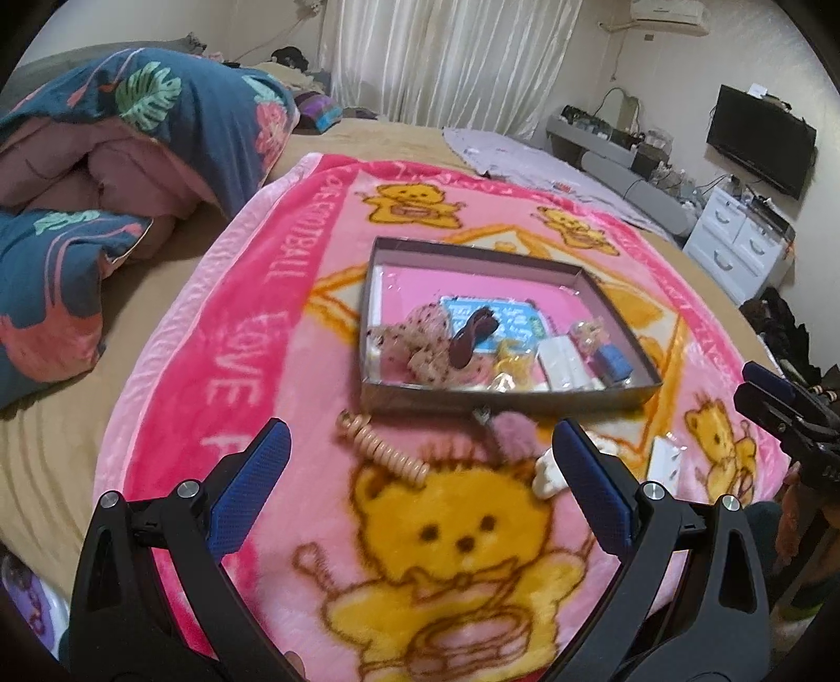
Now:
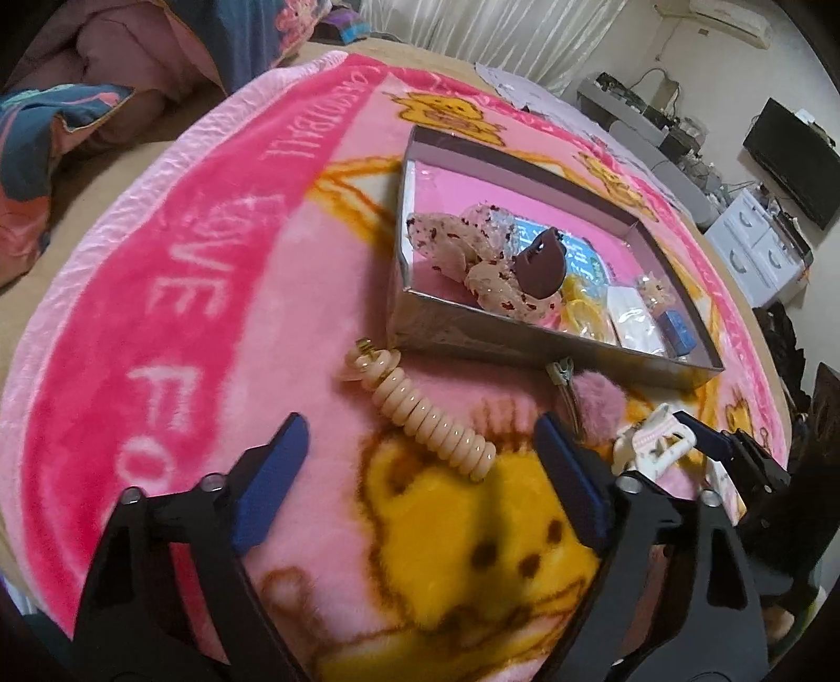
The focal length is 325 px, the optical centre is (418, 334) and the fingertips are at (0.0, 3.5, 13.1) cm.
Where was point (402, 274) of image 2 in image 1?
[364, 369]
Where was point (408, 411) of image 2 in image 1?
[373, 450]
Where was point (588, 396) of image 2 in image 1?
[500, 429]
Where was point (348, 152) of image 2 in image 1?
[330, 267]
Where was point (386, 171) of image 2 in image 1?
[358, 279]
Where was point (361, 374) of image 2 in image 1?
[346, 430]
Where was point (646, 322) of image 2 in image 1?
[575, 362]
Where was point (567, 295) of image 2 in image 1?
[497, 356]
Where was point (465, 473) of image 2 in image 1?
[411, 485]
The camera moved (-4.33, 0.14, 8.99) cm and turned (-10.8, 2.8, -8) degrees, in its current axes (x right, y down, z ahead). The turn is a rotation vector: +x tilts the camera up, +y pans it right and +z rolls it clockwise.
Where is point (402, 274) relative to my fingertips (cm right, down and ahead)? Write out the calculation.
In image 1: (364, 369)
Lens distortion: small
Corrected for the turn = (364, 369) rotated by (10.8, -2.8, 8) degrees = (347, 299)
Shift in x = 347 − 402 = -55 px
Pixels from centre = 347 − 418 = -71 px
Depth = (focal length × move right − pixels from centre × move ahead) / shift = (325 × (-4.33) − (-71) × 8.99) / (-55) = (-1407.25 − (-638.29)) / (-55) = -768.96 / (-55) = 14.0 cm
Right of the camera = (x − centre x) × depth / focal length = (402 − 418) × 14.0 / 325 = -0.7 cm
Down from the camera = (y − centre y) × depth / focal length = (274 − 334) × 14.0 / 325 = -2.6 cm
Offset = (right, down, depth) − fingertips = (-0.7, -2.6, 14.0) − (0.0, 3.5, 13.1) = (-0.7, -6.1, 0.9) cm
Between the fingers? no
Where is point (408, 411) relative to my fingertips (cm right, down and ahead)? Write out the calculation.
In image 1: (373, 450)
Lens distortion: too large to triangulate
Depth by eye ≈ 12.3 cm
Right of the camera = (x − centre x) × depth / focal length = (408 − 418) × 12.3 / 325 = -0.4 cm
Down from the camera = (y − centre y) × depth / focal length = (411 − 334) × 12.3 / 325 = 2.9 cm
Offset = (right, down, depth) − fingertips = (-0.4, 2.9, 12.3) − (0.0, 3.5, 13.1) = (-0.4, -0.6, -0.8) cm
Between the fingers? yes
